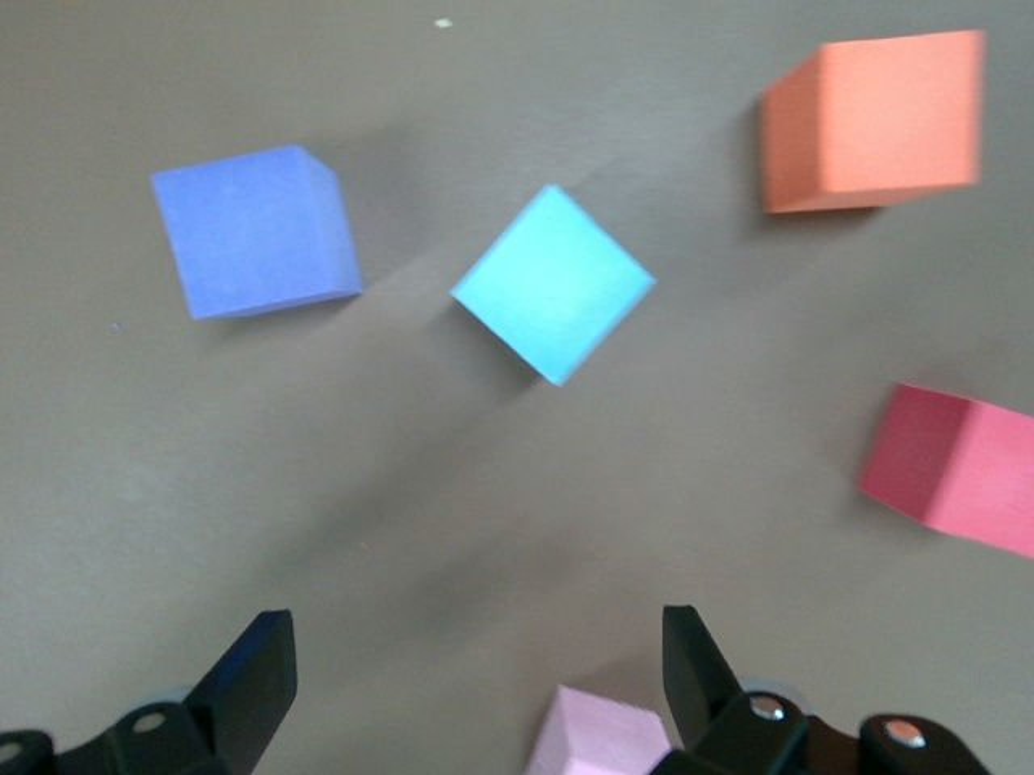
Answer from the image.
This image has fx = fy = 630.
What depth would a depth sensor at the camera report for the pink cube at (x=949, y=464)? Answer in inches. Return JSON. Answer: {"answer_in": 11.1}
How far apart are the pink cube at (x=949, y=464) and the light blue block at (x=554, y=283) in real space, point to point? Answer in inches. Return JSON. Answer: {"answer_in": 7.8}
Not the length, the width: how wide is the light blue block at (x=554, y=283)? Answer in inches. Return JSON. Answer: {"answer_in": 2.3}
What distance separates the light blue block at (x=554, y=283) from the camera? Answer in inches. Return JSON. Answer: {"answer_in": 10.3}
